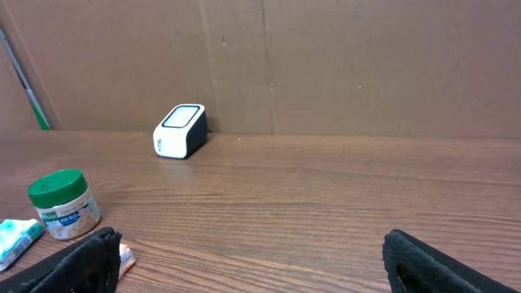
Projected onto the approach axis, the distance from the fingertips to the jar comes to 22 centimetres.
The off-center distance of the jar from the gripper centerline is 27 centimetres to the left.
